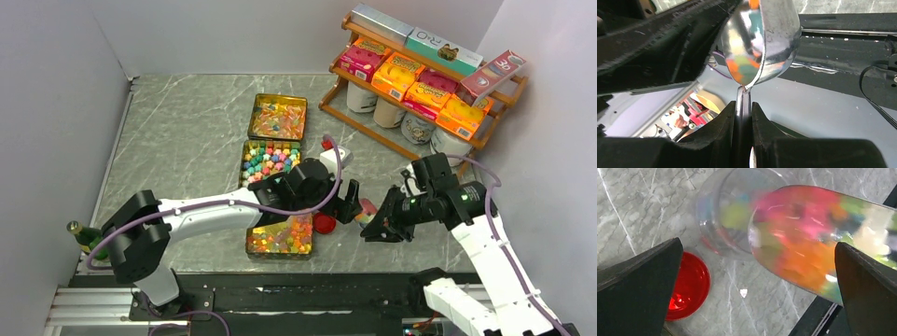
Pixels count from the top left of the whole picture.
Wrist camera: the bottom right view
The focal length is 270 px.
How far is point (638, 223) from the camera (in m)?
0.256
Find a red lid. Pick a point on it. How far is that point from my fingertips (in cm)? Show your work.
Where the fingertips would meet: at (757, 247), depth ≈ 14.9 cm
Red lid: at (690, 286), depth ≈ 25.9 cm
Ahead = object depth - fingertip depth = 25.9 - 14.9 = 11.0 cm
Right of the fingertips ≈ -6.9 cm
Down from the fingertips ≈ 5.1 cm
Total distance = √(ahead² + right² + down²) = √(11.0² + (-6.9)² + 5.1²) = 14.0 cm
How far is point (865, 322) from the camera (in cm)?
10.3
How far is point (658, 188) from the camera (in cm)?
26.7
